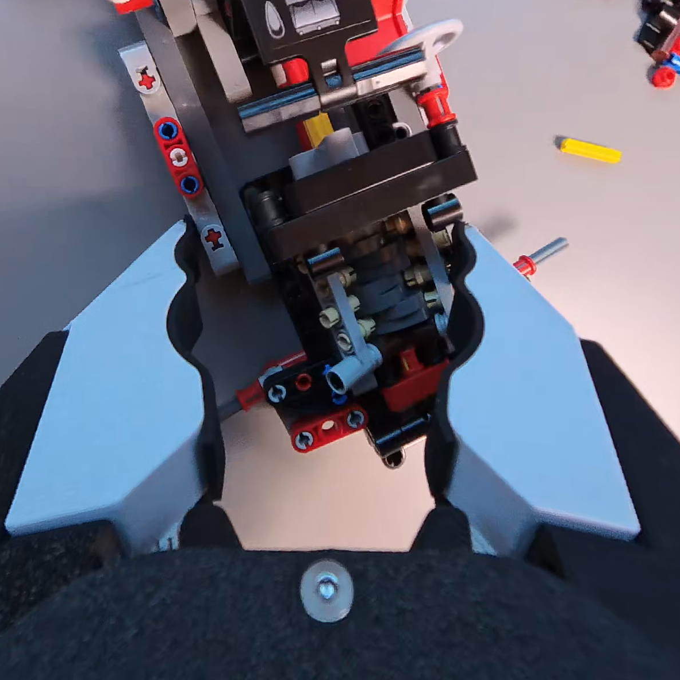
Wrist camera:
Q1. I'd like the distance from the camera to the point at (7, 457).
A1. 6.9 centimeters

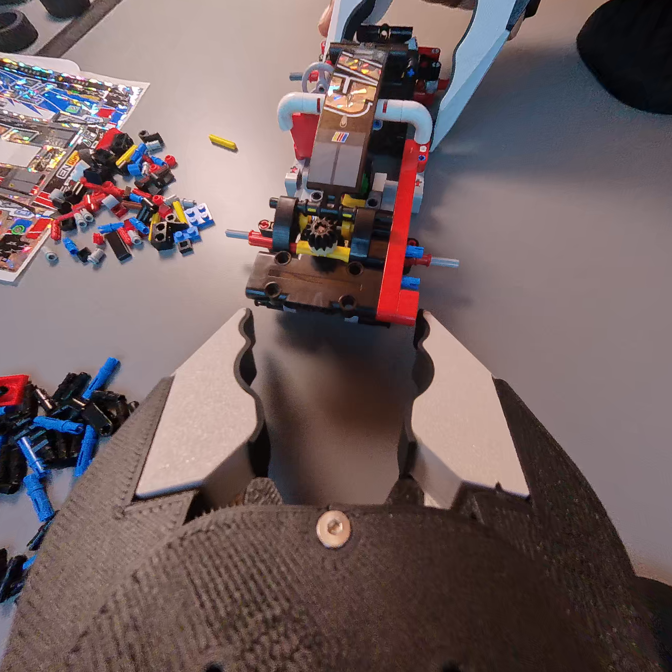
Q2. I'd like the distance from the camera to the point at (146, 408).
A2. 7.8 centimeters

